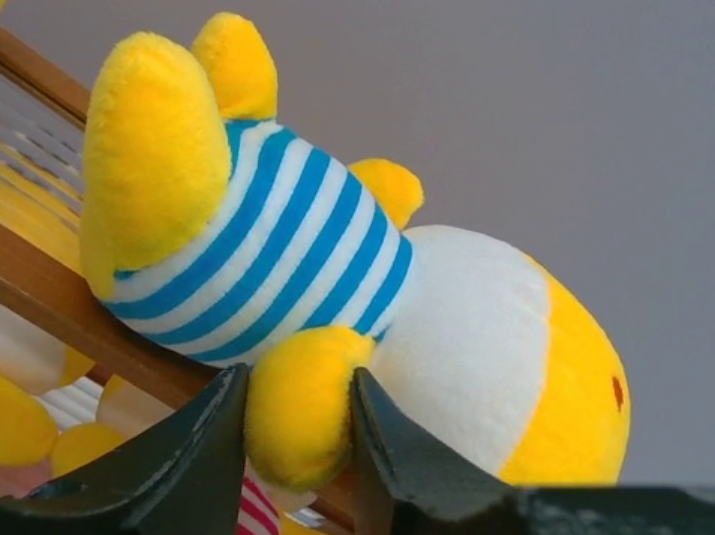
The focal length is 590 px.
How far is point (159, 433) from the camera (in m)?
0.10
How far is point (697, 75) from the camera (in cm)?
27.8
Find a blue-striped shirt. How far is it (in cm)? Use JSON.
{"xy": [299, 251], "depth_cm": 15.1}
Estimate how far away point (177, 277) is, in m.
0.15
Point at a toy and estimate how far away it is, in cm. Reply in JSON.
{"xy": [236, 243], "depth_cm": 14.5}
